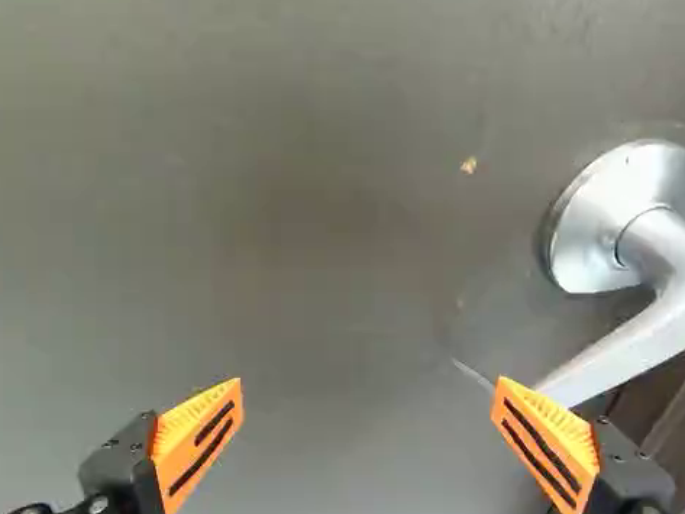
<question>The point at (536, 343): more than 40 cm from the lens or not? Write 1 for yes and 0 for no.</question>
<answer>0</answer>
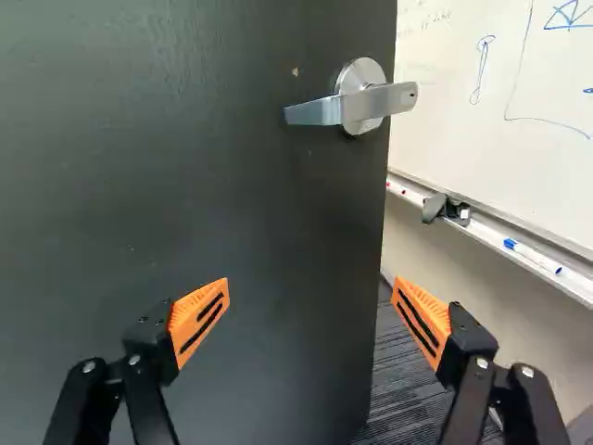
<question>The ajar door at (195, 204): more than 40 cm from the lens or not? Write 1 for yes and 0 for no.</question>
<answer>0</answer>
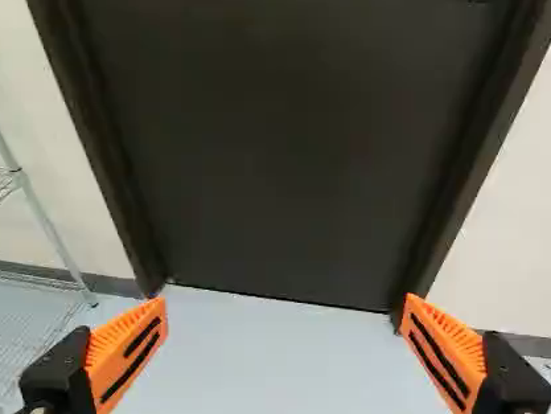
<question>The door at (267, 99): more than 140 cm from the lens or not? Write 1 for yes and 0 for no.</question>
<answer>0</answer>
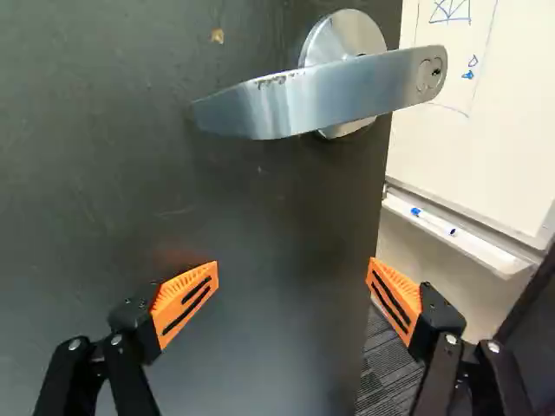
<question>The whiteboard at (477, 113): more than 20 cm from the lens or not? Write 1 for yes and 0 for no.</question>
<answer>1</answer>
